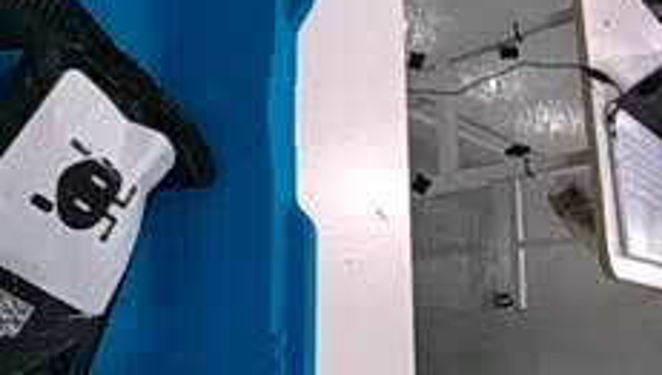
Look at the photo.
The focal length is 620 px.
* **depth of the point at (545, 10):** 118.2 in
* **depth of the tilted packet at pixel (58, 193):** 7.8 in
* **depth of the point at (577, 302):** 109.7 in
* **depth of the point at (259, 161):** 9.2 in
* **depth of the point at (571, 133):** 117.0 in
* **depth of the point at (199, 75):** 10.1 in
